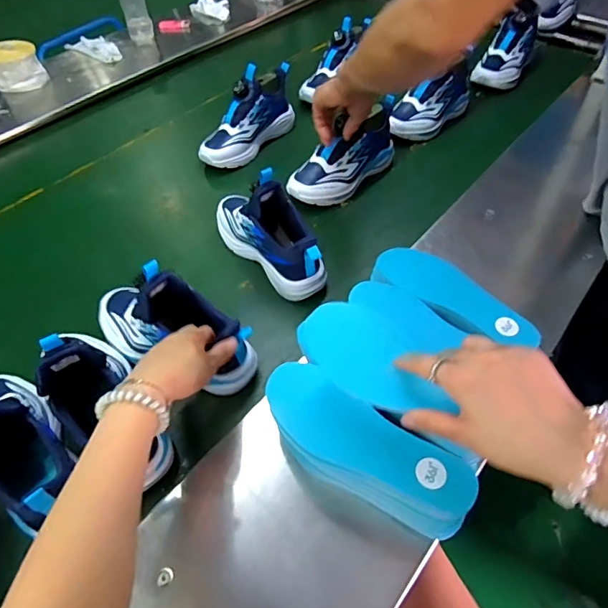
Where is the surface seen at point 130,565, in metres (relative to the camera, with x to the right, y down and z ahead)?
(-0.121, 0.182, 0.324)

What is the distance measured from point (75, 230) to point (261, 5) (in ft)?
2.841

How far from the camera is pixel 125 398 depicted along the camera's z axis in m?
0.382

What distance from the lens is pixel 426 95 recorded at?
2.855ft

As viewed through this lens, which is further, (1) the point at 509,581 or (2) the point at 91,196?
(1) the point at 509,581

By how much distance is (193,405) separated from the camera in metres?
0.578

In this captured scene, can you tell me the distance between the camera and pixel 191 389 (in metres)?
0.432

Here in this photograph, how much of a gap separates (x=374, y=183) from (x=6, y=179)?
678 millimetres

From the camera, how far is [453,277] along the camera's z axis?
59.4 cm

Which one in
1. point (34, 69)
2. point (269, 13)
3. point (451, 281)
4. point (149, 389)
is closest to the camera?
point (149, 389)

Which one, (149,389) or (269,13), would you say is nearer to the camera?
(149,389)

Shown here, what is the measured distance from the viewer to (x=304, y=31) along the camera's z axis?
1324 millimetres

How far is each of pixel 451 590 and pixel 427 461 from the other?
1.045ft

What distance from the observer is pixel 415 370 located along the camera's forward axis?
361 mm

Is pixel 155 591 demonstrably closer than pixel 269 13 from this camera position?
Yes

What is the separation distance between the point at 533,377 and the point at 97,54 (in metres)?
1.176

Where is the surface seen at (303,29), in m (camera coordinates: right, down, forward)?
(-0.002, -0.788, 1.321)

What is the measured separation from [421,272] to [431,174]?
1.267ft

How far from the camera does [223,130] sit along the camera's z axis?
84.2 cm

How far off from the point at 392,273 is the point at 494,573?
852mm

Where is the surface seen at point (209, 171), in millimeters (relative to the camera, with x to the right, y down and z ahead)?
(-176, -249, 867)

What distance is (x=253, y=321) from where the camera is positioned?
671 mm

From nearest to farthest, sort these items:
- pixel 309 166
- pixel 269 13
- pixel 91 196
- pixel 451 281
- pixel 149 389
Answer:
pixel 149 389 → pixel 451 281 → pixel 309 166 → pixel 91 196 → pixel 269 13
